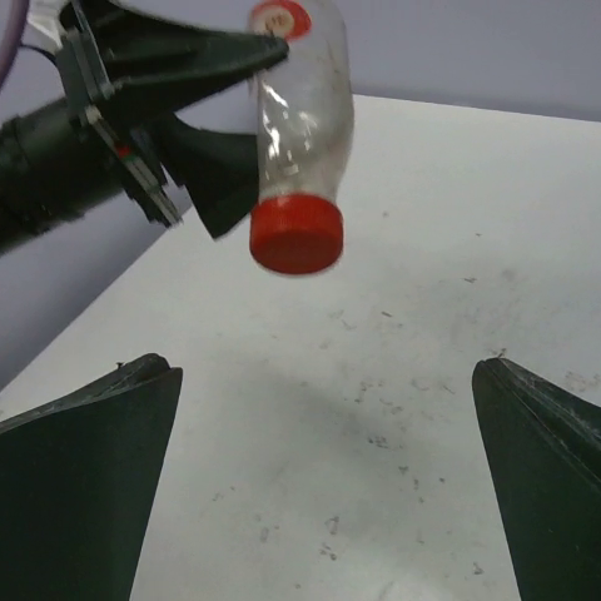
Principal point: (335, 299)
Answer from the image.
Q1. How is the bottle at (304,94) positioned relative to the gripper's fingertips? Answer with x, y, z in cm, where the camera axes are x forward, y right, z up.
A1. (9.0, -1.0, 10.9)

